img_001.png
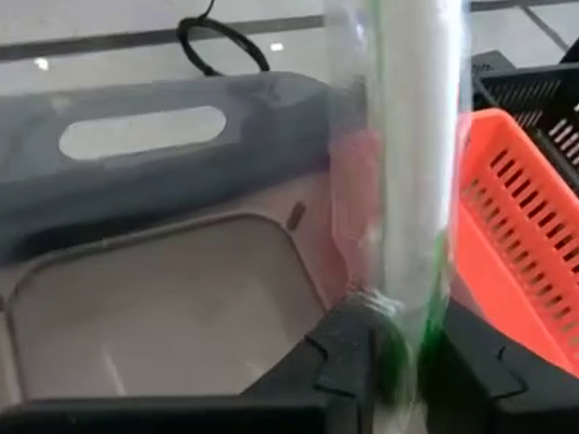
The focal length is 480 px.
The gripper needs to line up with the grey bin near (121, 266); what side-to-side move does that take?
105 mm to the left
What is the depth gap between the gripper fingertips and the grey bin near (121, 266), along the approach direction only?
Around 86 mm
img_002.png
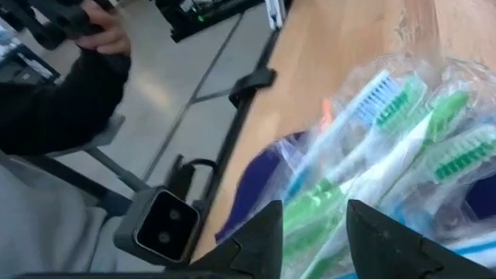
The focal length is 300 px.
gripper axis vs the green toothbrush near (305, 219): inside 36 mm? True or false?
True
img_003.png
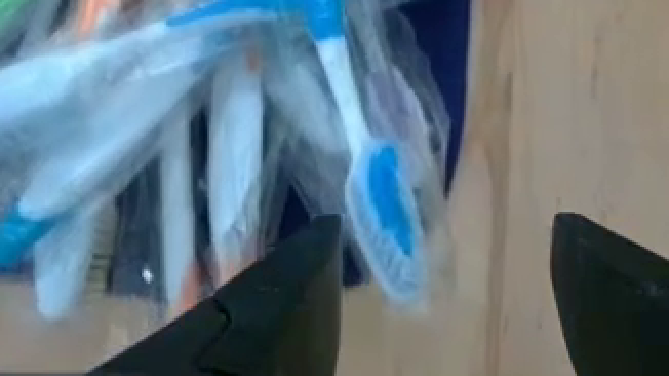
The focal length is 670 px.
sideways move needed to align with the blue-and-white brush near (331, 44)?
22 mm to the left
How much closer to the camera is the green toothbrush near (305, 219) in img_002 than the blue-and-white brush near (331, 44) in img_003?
22 mm
